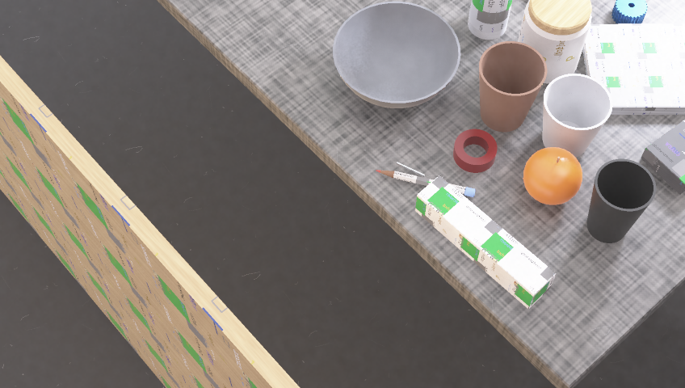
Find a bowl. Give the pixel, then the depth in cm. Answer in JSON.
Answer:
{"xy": [396, 54], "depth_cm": 140.7}

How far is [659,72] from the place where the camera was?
1.375 meters

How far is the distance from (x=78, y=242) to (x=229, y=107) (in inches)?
25.18

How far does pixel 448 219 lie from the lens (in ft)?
4.060

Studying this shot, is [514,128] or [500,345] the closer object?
[514,128]

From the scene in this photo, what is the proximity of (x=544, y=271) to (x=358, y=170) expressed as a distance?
0.888 feet

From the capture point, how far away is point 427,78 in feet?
4.543

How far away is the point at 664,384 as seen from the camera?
1808mm

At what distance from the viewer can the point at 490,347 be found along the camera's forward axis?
1843mm

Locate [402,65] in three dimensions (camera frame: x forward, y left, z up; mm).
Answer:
(1399, -81, 173)

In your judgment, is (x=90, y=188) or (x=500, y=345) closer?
(x=90, y=188)

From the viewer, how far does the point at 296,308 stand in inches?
74.08

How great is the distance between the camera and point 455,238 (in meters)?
1.250

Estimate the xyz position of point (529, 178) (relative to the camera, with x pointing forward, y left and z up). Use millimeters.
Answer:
(1260, -227, 19)

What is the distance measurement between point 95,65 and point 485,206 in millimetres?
1140

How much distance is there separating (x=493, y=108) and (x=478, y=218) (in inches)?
6.02

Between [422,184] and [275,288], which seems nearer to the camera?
[422,184]

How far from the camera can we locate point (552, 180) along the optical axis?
1243 mm
